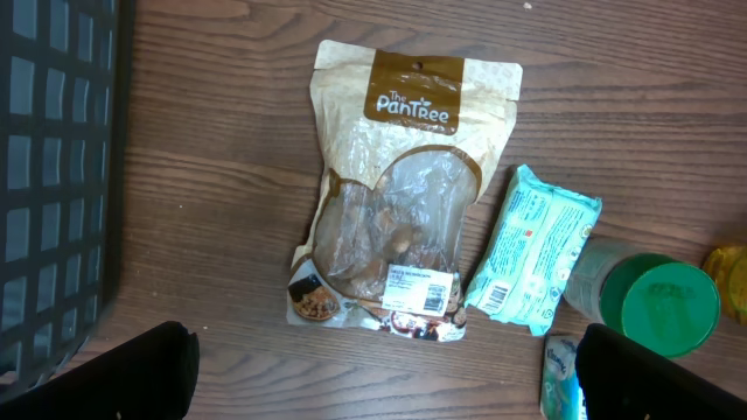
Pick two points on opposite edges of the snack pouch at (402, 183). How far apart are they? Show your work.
Physical size ~ 21.4 cm
Opposite edges: (384, 329), (418, 57)
Apparent size = sqrt((418 - 384)**2 + (329 - 57)**2) = 274 px
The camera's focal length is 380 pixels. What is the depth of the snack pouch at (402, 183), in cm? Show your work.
Depth = focal length * physical size / apparent size = 380 * 21.4 / 274 = 29.7 cm
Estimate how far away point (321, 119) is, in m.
0.28
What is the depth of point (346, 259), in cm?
28.7
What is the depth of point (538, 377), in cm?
33.8
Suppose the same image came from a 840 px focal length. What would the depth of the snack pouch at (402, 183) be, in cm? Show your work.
Depth = focal length * physical size / apparent size = 840 * 21.4 / 274 = 65.6 cm
